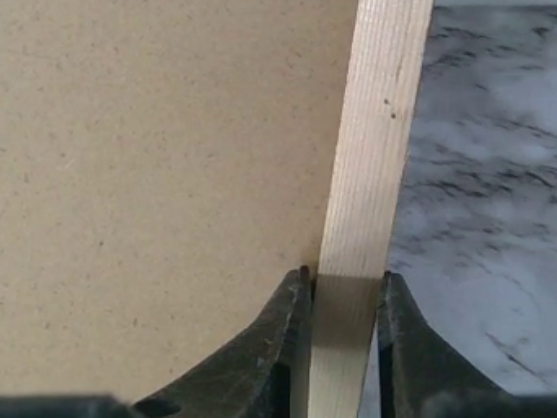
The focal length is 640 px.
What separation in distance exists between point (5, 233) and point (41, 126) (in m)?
0.029

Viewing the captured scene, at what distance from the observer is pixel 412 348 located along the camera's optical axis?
0.094 m

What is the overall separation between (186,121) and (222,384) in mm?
80

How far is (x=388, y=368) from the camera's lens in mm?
90

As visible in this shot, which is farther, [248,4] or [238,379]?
[248,4]

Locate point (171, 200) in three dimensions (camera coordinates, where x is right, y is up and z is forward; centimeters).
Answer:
(-2.5, 0.2, 15.6)

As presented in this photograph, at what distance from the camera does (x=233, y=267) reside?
0.158 metres

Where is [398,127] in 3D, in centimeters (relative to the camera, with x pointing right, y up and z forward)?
(2.4, 1.6, 12.4)

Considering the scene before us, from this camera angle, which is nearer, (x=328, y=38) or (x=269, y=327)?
(x=269, y=327)

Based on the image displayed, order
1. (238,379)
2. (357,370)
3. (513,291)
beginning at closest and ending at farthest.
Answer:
(238,379), (357,370), (513,291)

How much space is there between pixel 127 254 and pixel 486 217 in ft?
0.435

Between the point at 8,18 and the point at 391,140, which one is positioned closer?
the point at 391,140

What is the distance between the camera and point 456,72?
22.9cm

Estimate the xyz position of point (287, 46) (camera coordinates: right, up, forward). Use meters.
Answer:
(0.002, 0.036, 0.144)

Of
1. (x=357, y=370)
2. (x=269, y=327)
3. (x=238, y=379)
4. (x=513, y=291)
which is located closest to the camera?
(x=238, y=379)

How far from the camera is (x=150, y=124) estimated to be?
0.153m

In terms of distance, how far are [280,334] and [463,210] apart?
152 millimetres

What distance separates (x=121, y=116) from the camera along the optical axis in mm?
154

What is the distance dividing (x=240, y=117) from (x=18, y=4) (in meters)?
0.056

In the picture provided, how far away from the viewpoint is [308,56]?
143 mm

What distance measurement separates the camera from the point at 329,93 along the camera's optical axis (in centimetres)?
14.5

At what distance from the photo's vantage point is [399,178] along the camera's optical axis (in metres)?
0.126

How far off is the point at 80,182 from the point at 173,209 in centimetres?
2.3
